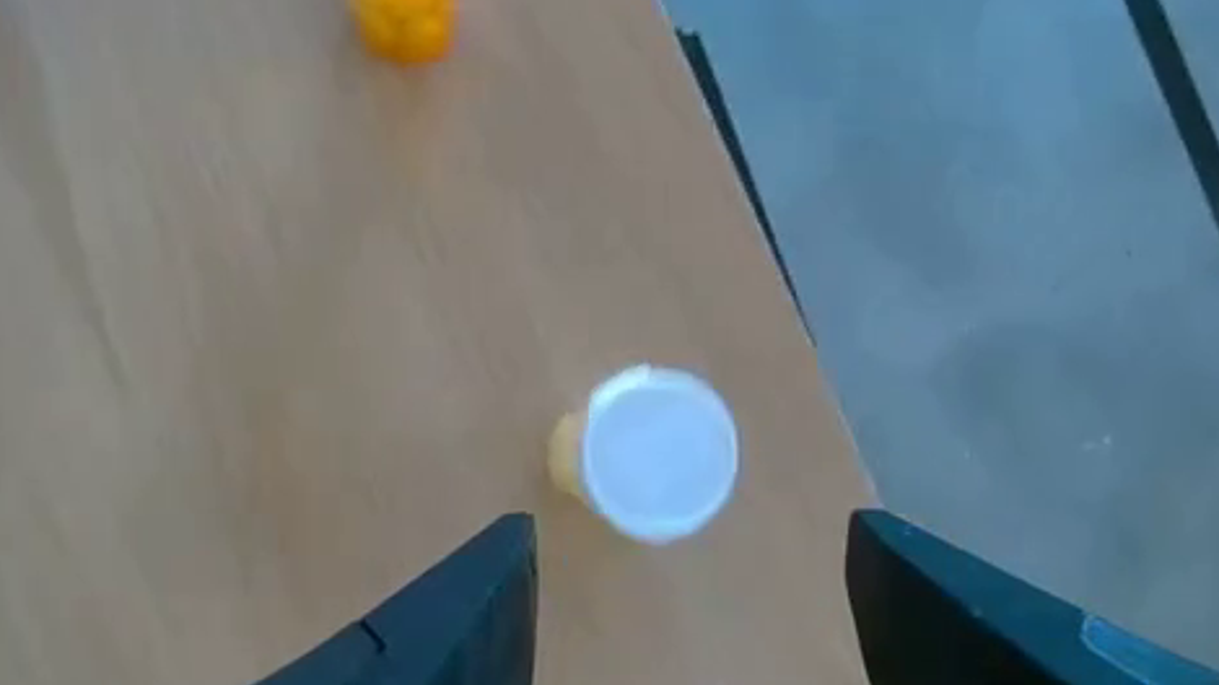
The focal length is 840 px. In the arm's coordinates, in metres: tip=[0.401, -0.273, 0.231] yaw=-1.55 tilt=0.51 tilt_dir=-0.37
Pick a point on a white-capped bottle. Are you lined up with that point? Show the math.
White-capped bottle: at (660, 455)
Spot straight below the gripper: (659, 534)
Gap right in the image ≈ 0.000 m
Gap up in the image ≈ 0.013 m
Image right, in the arm's axes = (cos(yaw), sin(yaw)) = (cos(-1.55), sin(-1.55)) = (0.021, -1.000)
Image up, in the arm's axes = (-sin(yaw), cos(yaw)) = (1.000, 0.021)
Move = gap right * image right + gap up * image up = 0.000 * (0.021, -1.000) + 0.013 * (1.000, 0.021) = (0.013, 0.000) m
New position = tip + move = (0.401, -0.273) + (0.013, 0.000) = (0.414, -0.273) m
Length of the move = sqrt(0.013^2 + 0.000^2) = 0.013 m
Lined up (within 0.02 m)? 0.013 < 0.02, so yes
